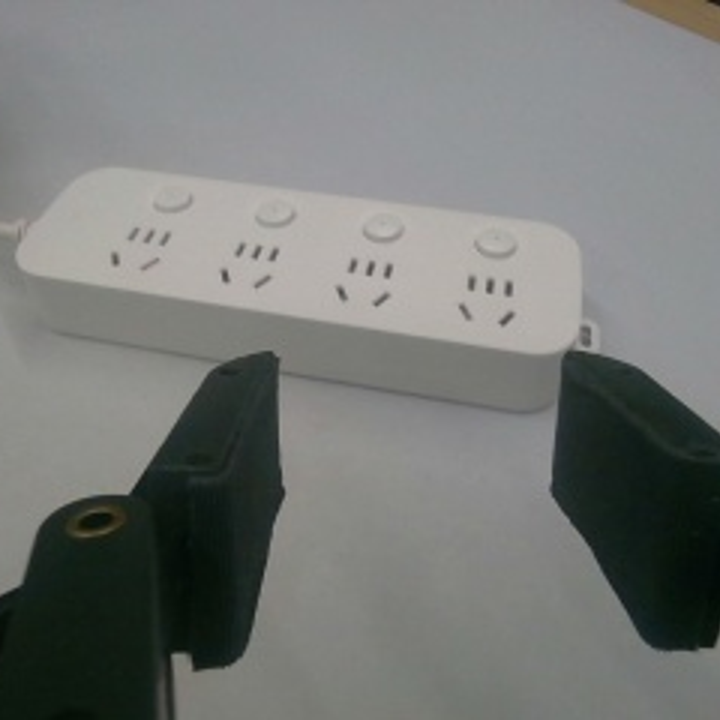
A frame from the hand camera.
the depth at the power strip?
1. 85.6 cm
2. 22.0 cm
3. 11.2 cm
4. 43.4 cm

2. 22.0 cm

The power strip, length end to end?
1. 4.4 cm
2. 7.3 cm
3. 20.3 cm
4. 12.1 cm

3. 20.3 cm

